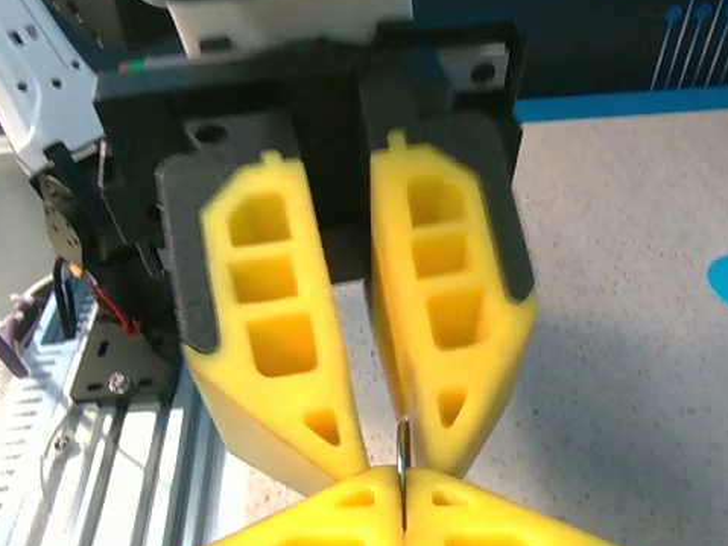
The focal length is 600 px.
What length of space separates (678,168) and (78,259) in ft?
1.833

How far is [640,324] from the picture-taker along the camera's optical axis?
0.446 metres

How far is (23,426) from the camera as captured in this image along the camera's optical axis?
41.0 centimetres

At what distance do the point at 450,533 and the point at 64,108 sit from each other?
1.215 feet

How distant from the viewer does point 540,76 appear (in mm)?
720

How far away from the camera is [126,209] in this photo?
0.140 metres

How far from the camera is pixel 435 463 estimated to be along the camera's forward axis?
0.307ft

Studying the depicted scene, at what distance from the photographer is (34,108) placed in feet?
1.165

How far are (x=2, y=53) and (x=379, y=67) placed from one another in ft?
1.002

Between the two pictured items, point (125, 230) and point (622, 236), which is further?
point (622, 236)

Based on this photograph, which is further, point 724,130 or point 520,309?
point 724,130

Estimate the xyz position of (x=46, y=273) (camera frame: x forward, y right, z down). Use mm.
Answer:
(531, -276, 0)

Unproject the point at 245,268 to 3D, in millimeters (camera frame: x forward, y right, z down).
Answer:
(106, -21, -1)

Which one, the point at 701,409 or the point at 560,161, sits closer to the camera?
the point at 701,409

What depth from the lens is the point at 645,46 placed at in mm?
702

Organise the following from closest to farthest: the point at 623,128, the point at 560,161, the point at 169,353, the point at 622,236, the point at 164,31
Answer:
the point at 164,31, the point at 169,353, the point at 622,236, the point at 560,161, the point at 623,128

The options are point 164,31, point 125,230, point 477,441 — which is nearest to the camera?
point 477,441

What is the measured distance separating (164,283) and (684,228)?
0.448m

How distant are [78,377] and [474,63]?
1.267 ft

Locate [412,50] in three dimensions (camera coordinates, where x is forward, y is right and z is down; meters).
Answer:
(0.138, 0.011, -0.052)

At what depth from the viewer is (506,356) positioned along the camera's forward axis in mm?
101

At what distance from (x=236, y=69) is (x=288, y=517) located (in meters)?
0.092

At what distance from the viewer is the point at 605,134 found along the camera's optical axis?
65.1 centimetres
